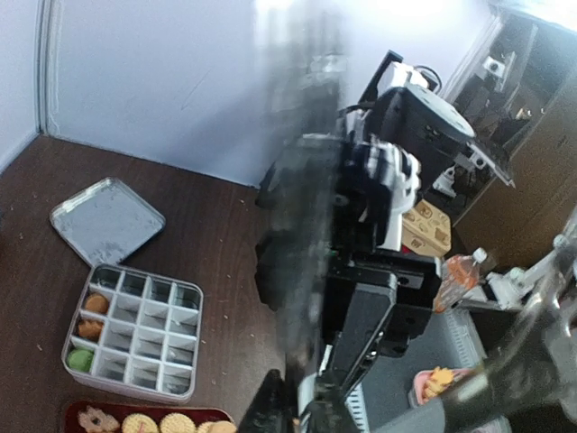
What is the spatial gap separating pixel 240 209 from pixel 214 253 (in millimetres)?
158

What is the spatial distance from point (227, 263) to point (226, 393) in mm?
255

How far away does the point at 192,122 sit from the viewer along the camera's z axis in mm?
710

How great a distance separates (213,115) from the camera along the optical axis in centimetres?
70.5

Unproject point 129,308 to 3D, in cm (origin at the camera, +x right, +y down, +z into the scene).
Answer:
(-24.9, 12.2, 39.6)

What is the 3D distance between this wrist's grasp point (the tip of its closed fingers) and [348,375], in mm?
33

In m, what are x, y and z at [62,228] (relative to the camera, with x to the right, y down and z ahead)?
(-0.442, 0.005, 0.459)

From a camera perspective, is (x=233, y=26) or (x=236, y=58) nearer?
(x=233, y=26)

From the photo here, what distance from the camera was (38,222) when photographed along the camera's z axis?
17.37 inches

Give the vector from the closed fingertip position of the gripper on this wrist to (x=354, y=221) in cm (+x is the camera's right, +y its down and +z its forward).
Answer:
(2.0, -5.5, 1.4)

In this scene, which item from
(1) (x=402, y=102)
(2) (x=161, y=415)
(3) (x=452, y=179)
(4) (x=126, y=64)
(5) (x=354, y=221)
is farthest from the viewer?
(3) (x=452, y=179)

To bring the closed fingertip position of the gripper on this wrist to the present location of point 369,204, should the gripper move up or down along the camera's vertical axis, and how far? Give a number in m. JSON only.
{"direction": "up", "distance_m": 0.060}

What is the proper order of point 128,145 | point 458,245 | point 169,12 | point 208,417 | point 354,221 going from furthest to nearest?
point 458,245, point 128,145, point 169,12, point 208,417, point 354,221

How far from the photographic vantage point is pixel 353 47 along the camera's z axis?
60.9 cm

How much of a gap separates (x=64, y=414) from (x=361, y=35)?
0.88 metres

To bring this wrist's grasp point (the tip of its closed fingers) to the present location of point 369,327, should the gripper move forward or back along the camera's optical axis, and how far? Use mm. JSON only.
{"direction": "forward", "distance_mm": 31}

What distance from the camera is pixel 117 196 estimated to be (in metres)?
0.57

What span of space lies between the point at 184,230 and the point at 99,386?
35.2 cm

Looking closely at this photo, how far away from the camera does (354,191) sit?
92mm

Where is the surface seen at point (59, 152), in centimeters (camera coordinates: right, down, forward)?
(-58.6, -18.1, 57.9)

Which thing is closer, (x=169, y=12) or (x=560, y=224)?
(x=169, y=12)

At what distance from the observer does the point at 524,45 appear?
46.2 cm

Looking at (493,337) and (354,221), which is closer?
(354,221)

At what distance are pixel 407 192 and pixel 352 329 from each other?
0.210 ft

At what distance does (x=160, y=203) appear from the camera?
61.6 centimetres

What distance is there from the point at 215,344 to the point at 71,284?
0.876 ft

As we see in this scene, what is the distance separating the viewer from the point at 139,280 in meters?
0.44
